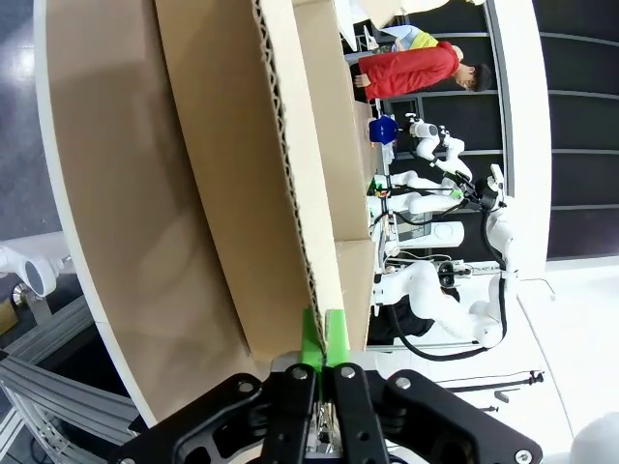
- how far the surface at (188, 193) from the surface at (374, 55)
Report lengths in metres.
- About 2.484 metres, straight-line.
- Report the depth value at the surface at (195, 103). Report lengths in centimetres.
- About 21.1 centimetres from the camera.
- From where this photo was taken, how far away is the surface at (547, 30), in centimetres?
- The depth is 329.2 centimetres.
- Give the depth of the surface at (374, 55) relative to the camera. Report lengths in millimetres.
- That's 2297 millimetres.
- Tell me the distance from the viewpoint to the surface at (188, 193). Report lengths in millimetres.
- 256 millimetres from the camera.
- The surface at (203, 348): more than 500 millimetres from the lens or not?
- No.
